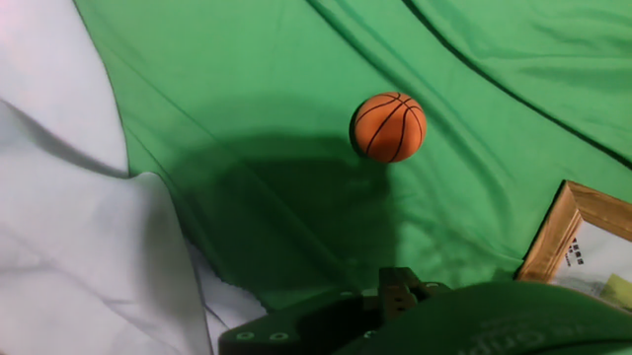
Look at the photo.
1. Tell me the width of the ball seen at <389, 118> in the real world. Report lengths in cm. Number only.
6.1
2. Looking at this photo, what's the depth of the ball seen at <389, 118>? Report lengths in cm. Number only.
35.4
